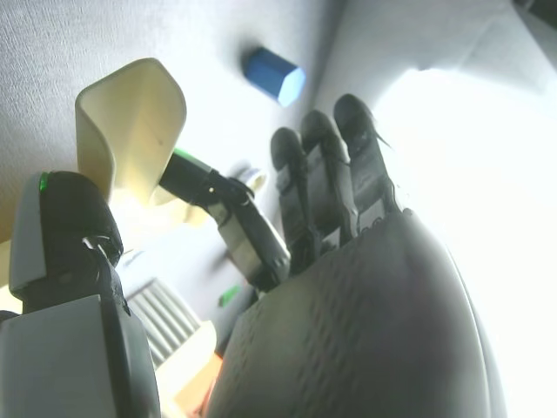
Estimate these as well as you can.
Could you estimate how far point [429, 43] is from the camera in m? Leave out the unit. 0.243
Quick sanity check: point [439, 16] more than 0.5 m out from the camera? no
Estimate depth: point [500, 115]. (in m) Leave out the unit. 0.245
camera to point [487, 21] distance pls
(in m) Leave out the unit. 0.211
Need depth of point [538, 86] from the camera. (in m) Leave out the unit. 0.214
